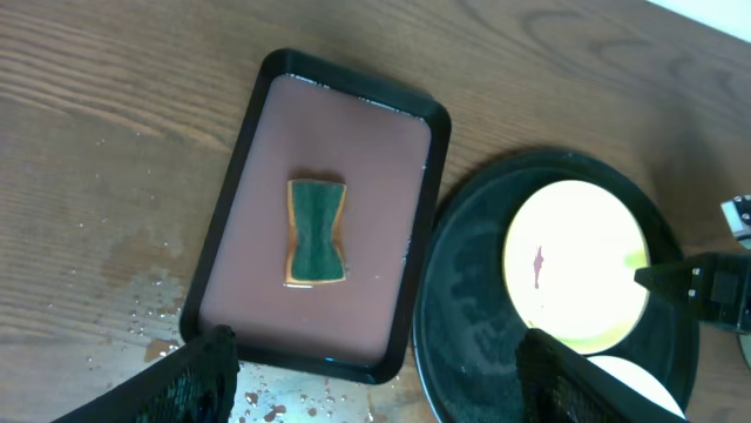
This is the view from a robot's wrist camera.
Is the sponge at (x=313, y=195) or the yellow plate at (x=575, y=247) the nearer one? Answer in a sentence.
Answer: In this photo, of the sponge at (x=313, y=195) and the yellow plate at (x=575, y=247), the one closer to the camera is the sponge.
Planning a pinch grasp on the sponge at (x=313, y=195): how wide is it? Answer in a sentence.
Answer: The span of the sponge at (x=313, y=195) from edge to edge is 4.6 cm.
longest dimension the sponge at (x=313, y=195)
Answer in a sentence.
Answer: At full length, the sponge at (x=313, y=195) measures close to 9.2 cm.
